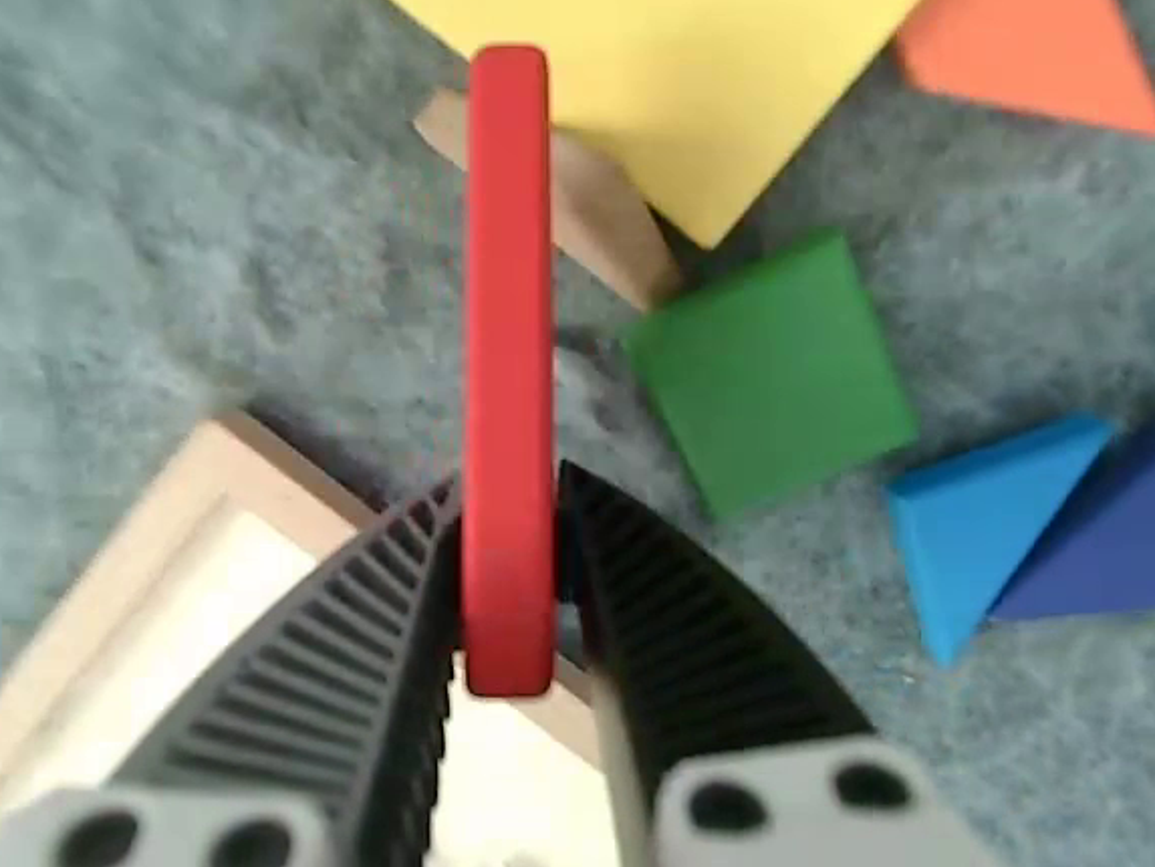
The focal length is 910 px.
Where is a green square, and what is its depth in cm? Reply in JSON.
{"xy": [768, 376], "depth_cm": 13.7}
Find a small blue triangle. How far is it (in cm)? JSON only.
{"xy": [970, 517], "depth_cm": 14.6}
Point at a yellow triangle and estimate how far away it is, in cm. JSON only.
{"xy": [706, 29], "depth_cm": 11.9}
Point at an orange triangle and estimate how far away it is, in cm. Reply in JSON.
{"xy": [1018, 29], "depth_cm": 12.4}
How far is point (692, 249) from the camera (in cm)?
14.1
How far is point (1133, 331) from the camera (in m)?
0.144
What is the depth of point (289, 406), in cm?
15.4
